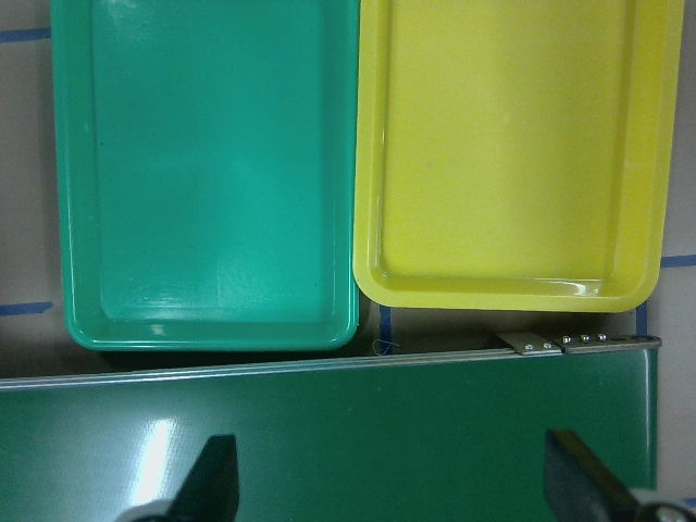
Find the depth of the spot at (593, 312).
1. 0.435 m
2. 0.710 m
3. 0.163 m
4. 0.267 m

1.

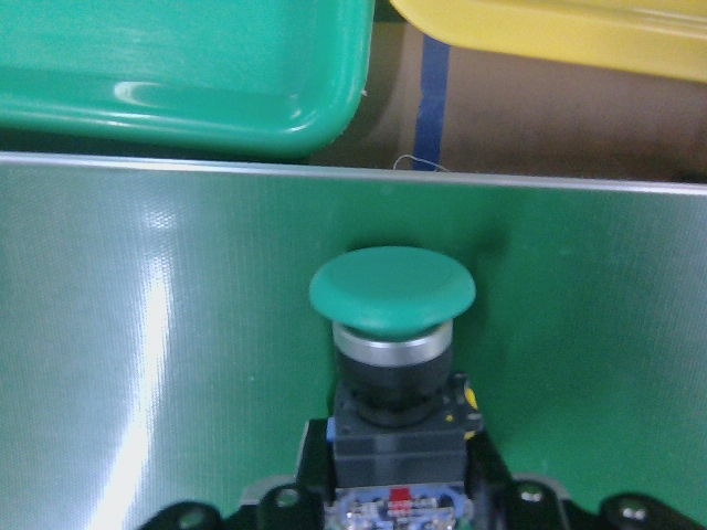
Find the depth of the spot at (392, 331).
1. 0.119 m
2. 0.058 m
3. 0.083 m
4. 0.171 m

1.

